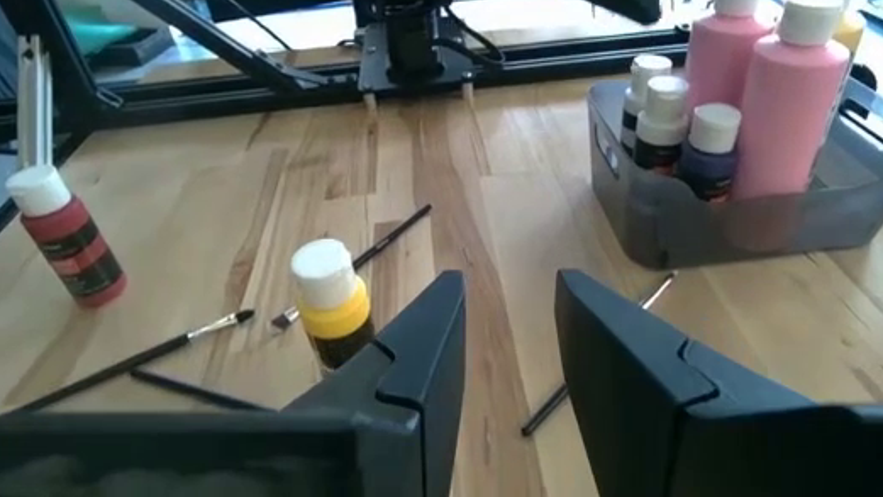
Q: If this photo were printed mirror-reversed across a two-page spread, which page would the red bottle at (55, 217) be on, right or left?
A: right
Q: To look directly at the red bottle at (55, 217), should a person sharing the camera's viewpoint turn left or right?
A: left
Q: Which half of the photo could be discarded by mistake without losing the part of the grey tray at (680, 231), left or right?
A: left
